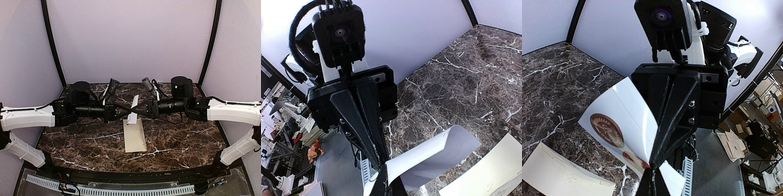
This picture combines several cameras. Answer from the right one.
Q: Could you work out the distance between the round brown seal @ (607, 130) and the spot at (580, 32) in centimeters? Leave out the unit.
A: 81.9
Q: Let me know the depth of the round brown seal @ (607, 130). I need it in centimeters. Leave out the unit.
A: 8.7
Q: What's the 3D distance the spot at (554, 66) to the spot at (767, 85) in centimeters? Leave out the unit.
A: 575.1
